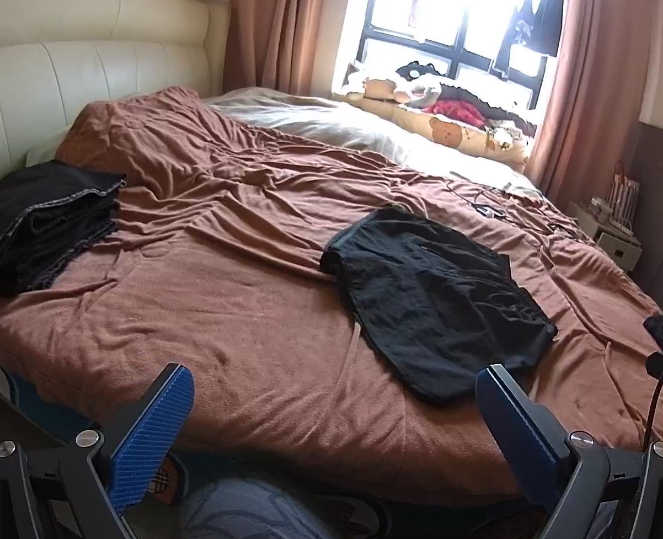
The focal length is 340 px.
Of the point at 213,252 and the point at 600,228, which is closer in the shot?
the point at 213,252

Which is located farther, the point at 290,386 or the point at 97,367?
the point at 290,386

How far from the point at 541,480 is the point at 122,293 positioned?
0.404 metres

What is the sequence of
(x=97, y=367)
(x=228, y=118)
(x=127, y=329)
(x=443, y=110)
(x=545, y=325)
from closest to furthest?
(x=97, y=367), (x=127, y=329), (x=545, y=325), (x=228, y=118), (x=443, y=110)

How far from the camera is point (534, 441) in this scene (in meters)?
0.075

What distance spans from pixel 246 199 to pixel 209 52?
4.474ft

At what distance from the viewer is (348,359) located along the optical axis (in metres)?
0.353

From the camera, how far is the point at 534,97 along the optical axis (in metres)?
2.117

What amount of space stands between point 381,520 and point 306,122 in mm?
1204

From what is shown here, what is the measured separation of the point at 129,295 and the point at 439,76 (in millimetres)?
2396

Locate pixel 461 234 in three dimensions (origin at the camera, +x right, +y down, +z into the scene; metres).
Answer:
(0.269, -0.071, 0.668)

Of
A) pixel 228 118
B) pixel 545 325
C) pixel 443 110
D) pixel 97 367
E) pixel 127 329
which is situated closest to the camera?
pixel 97 367

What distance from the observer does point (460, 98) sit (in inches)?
68.59

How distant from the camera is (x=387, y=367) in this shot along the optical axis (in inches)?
13.68

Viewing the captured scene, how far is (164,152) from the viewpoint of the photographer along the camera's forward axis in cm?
64.4

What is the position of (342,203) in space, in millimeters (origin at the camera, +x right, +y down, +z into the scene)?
(24, -147, 751)

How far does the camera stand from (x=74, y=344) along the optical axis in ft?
0.799

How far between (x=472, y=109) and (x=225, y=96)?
1.374 meters

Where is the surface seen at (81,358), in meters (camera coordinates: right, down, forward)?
(-0.223, 0.080, 0.236)

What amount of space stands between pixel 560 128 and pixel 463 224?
1.306m

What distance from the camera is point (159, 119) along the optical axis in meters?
0.684

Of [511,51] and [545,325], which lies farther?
[511,51]

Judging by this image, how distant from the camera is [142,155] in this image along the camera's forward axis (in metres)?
0.573
